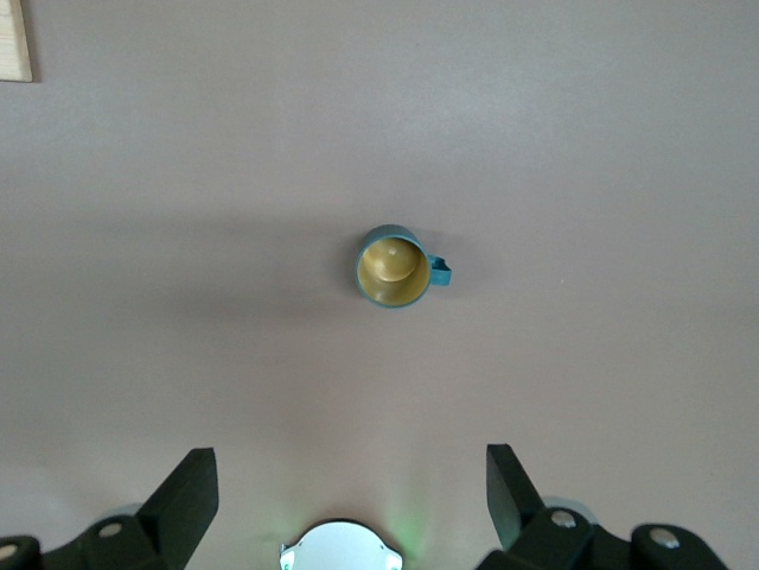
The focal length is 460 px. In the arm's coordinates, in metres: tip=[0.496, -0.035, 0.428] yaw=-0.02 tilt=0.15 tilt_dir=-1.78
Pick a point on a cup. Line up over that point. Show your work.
Cup: pixel (396, 270)
Where the gripper would land: (379, 245)
Error right in the image ≈ 0.022 m
Error up in the image ≈ -0.034 m
Image right, in the arm's axes = (cos(yaw), sin(yaw)) = (cos(-0.02), sin(-0.02)) = (1.000, -0.020)
Image up, in the arm's axes = (-sin(yaw), cos(yaw)) = (0.020, 1.000)
Move = error right * image right + error up * image up = 0.022 * (1.000, -0.020) + (-0.034) * (0.020, 1.000) = (0.021, -0.034) m
Goal = tip + move = (0.496, -0.035) + (0.021, -0.034) = (0.517, -0.069) m
Distance to move = sqrt(0.021^2 + (-0.034)^2) = 0.040 m
Lined up to begin with (within 0.02 m)? 0.040 >= 0.02, so no
